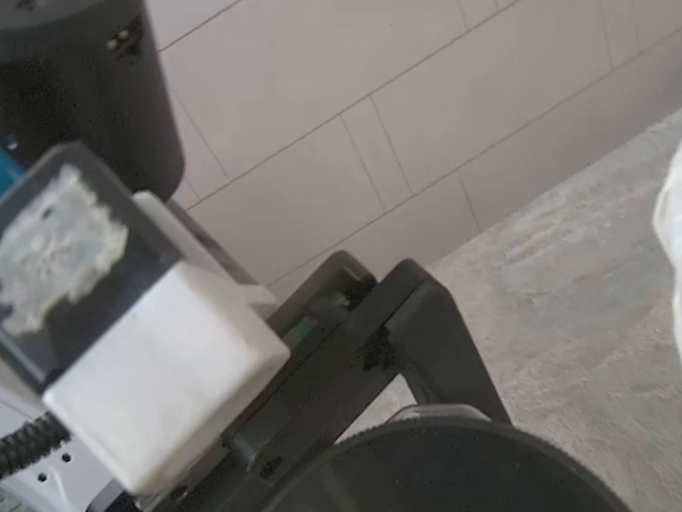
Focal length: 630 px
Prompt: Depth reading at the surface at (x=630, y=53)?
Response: 74.6 cm.

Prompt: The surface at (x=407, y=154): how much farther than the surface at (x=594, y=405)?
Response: 26.1 cm.

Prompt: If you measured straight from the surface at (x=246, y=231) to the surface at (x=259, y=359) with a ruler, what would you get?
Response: 65.9 cm.

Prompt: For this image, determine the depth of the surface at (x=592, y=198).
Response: 69.7 cm.

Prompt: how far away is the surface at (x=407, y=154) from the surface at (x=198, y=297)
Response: 66.3 cm.

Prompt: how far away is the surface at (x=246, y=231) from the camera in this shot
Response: 75.5 cm.

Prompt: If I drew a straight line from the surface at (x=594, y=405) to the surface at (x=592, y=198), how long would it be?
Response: 27.9 cm.

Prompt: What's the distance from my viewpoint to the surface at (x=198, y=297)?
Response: 10.5 cm.

